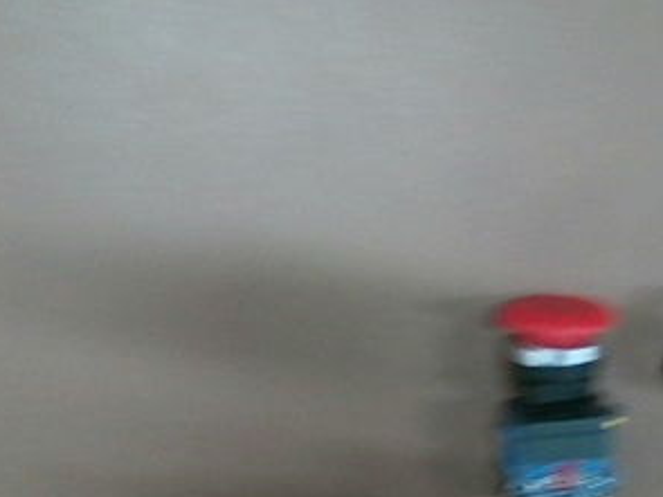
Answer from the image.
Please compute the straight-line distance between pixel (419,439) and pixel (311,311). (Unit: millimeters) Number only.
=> 63
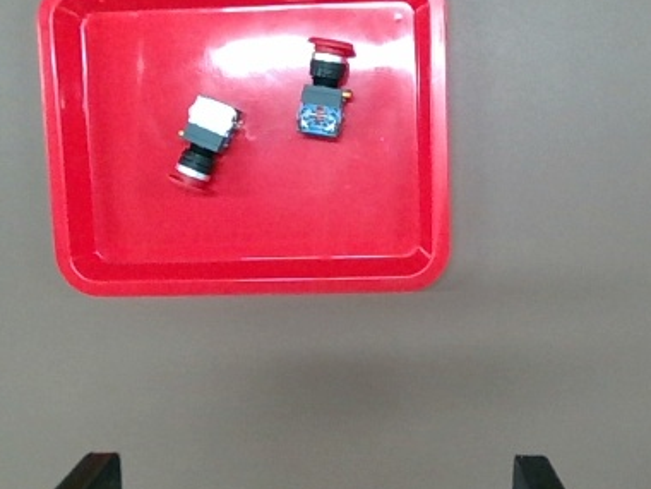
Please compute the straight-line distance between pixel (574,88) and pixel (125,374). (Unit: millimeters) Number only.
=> 466
